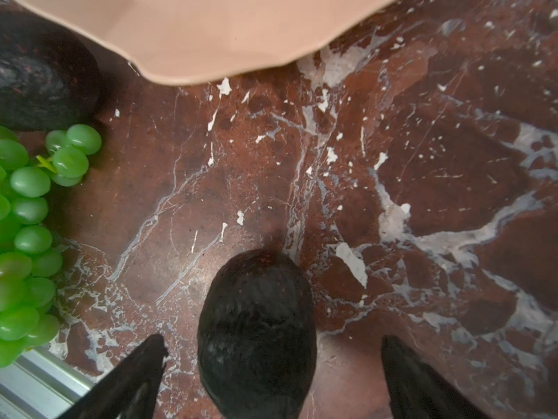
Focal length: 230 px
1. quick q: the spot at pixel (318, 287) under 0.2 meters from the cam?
yes
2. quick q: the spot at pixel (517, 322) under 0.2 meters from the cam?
yes
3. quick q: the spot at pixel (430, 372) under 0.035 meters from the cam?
no
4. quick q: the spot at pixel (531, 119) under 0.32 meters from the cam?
yes
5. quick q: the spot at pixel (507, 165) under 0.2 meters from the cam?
yes
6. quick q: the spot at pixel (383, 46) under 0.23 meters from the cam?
yes
